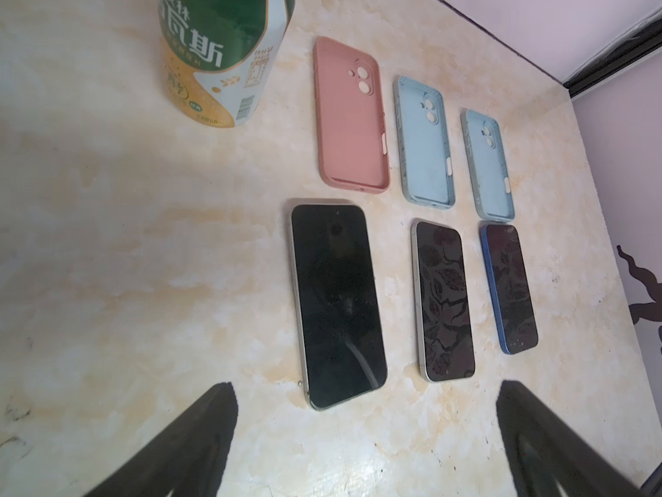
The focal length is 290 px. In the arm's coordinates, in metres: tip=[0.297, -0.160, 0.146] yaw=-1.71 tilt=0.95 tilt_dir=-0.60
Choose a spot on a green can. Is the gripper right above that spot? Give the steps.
Green can: pixel (224, 20)
Spot straight below the gripper: (261, 372)
Offset right in the image ≈ -0.059 m
Offset up in the image ≈ 0.155 m
Image right, in the arm's axes = (cos(yaw), sin(yaw)) = (cos(-1.71), sin(-1.71)) = (-0.139, -0.990)
Image up, in the arm's axes = (-sin(yaw), cos(yaw)) = (0.990, -0.139)
Move = offset right * image right + offset up * image up = -0.059 * (-0.139, -0.990) + 0.155 * (0.990, -0.139) = (0.162, 0.037) m
New position = tip + move = (0.297, -0.160) + (0.162, 0.037) = (0.459, -0.123) m
Distance to move = sqrt(0.162^2 + 0.037^2) = 0.166 m
Lined up (within 0.02 m)? 0.166 >= 0.02, so no
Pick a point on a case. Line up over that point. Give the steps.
Case: pixel (420, 111)
Spot straight below the gripper: (261, 372)
Offset right in the image ≈ 0.161 m
Offset up in the image ≈ 0.271 m
Image right, in the arm's axes = (cos(yaw), sin(yaw)) = (cos(-1.71), sin(-1.71)) = (-0.139, -0.990)
Image up, in the arm's axes = (-sin(yaw), cos(yaw)) = (0.990, -0.139)
Move = offset right * image right + offset up * image up = 0.161 * (-0.139, -0.990) + 0.271 * (0.990, -0.139) = (0.246, -0.197) m
New position = tip + move = (0.297, -0.160) + (0.246, -0.197) = (0.543, -0.357) m
Distance to move = sqrt(0.246^2 + (-0.197)^2) = 0.315 m
Lined up before the move (within 0.02 m)? 0.315 >= 0.02, so no
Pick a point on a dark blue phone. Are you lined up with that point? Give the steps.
Dark blue phone: pixel (499, 236)
Spot straight below the gripper: (261, 372)
Offset right in the image ≈ 0.283 m
Offset up in the image ≈ 0.140 m
Image right, in the arm's axes = (cos(yaw), sin(yaw)) = (cos(-1.71), sin(-1.71)) = (-0.139, -0.990)
Image up, in the arm's axes = (-sin(yaw), cos(yaw)) = (0.990, -0.139)
Move = offset right * image right + offset up * image up = 0.283 * (-0.139, -0.990) + 0.140 * (0.990, -0.139) = (0.099, -0.300) m
New position = tip + move = (0.297, -0.160) + (0.099, -0.300) = (0.396, -0.460) m
Distance to move = sqrt(0.099^2 + (-0.300)^2) = 0.316 m
Lined up (within 0.02 m)? 0.316 >= 0.02, so no
